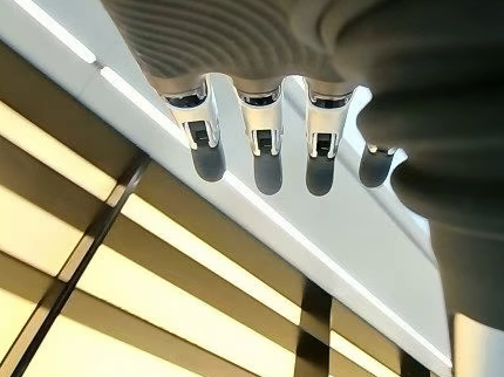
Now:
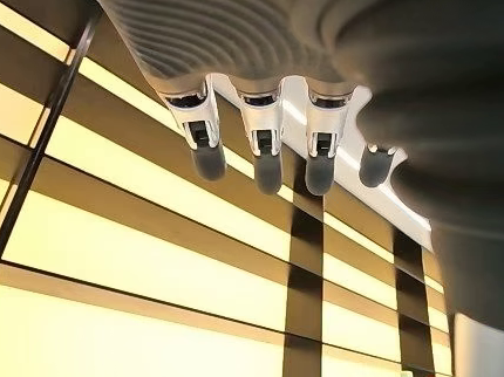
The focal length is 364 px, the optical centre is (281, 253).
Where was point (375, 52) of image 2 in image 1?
on the gripper
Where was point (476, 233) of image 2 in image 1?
on the gripper
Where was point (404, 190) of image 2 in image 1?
on the gripper
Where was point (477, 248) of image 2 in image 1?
on the gripper
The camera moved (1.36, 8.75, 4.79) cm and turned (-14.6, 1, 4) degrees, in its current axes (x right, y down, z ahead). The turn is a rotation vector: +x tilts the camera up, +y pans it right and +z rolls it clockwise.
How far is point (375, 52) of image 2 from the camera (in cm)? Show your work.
Match in image 1: it moves with the camera, so can't triangulate
Depth by eye ≈ 6.1 cm
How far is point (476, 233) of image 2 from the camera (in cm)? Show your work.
Match in image 1: it moves with the camera, so can't triangulate
Depth by eye ≈ 6.8 cm
